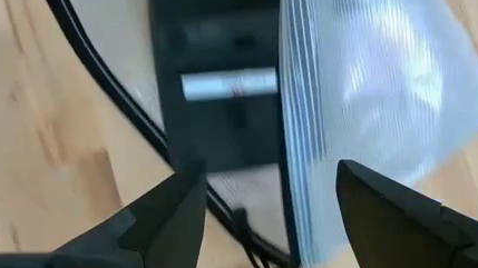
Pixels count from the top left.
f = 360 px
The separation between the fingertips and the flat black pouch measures sixteen centimetres.
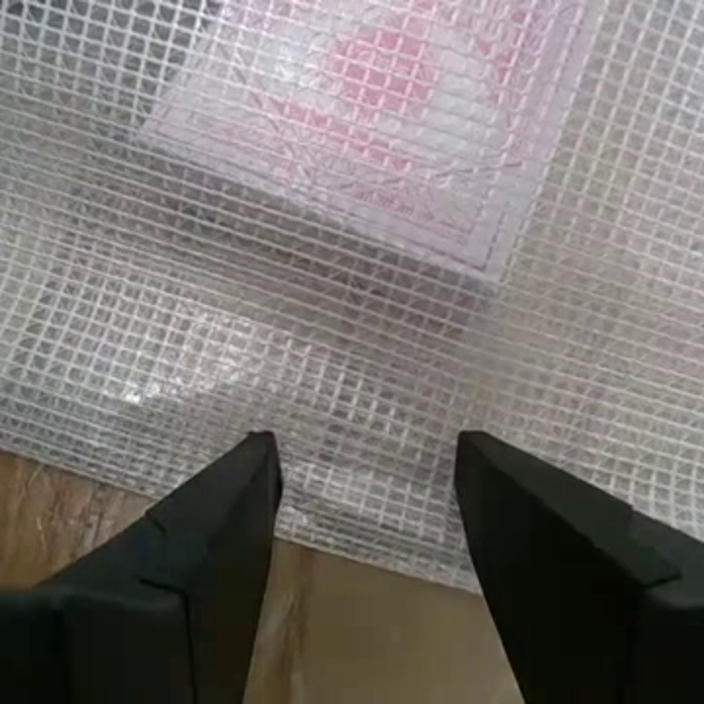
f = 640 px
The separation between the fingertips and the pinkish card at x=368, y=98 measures seven centimetres.
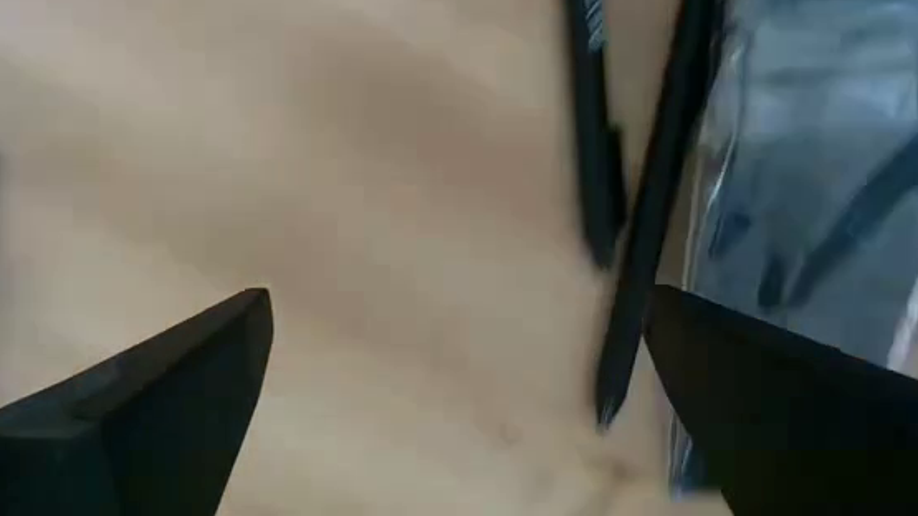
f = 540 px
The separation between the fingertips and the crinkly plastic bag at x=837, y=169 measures twelve centimetres.
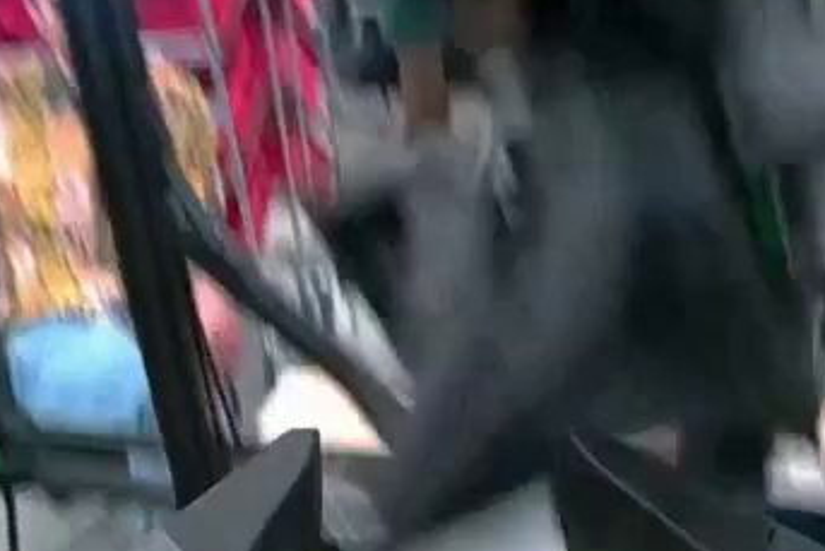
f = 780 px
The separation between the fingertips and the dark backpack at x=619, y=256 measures five centimetres.
